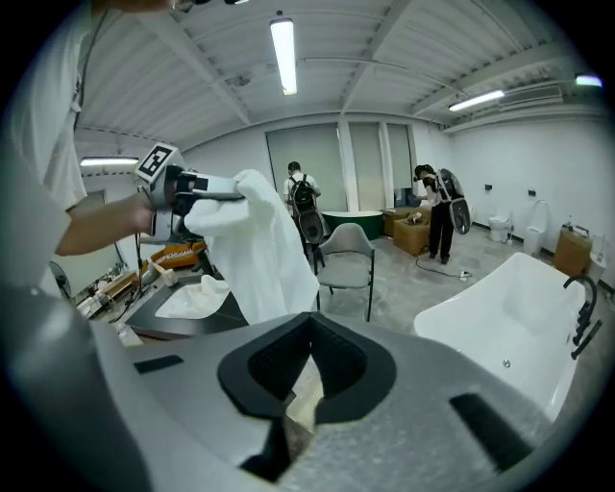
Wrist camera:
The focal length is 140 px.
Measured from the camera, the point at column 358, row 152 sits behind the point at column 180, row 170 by 2.7 metres.
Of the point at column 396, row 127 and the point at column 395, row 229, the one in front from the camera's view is the point at column 395, row 229.
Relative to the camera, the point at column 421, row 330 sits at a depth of 0.5 metres.
